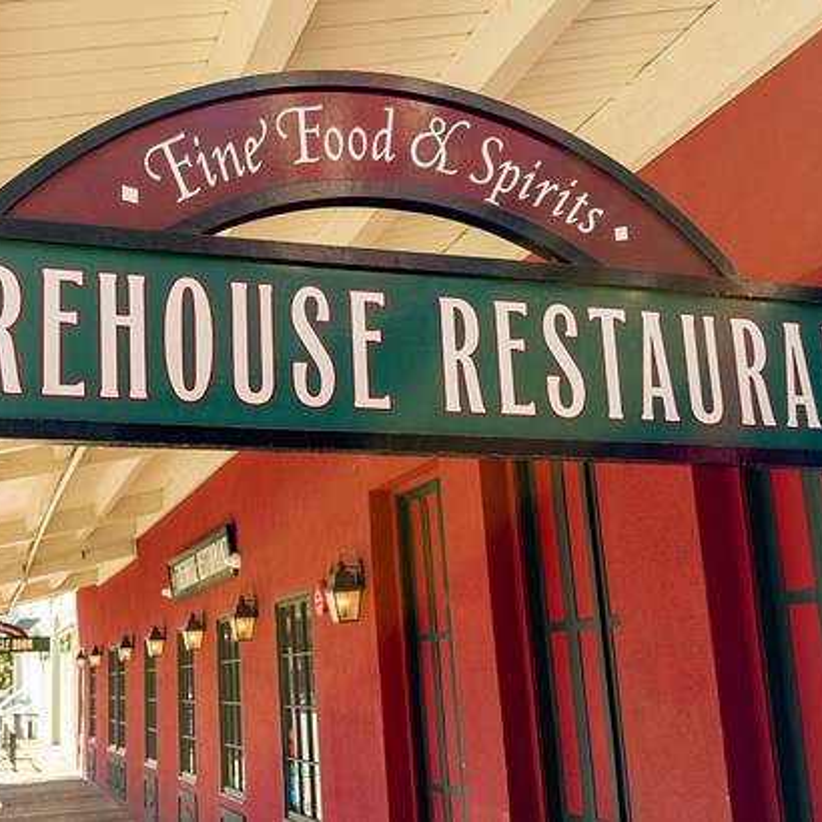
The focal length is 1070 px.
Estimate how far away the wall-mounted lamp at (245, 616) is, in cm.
793.8
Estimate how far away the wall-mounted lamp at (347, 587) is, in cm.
583.6
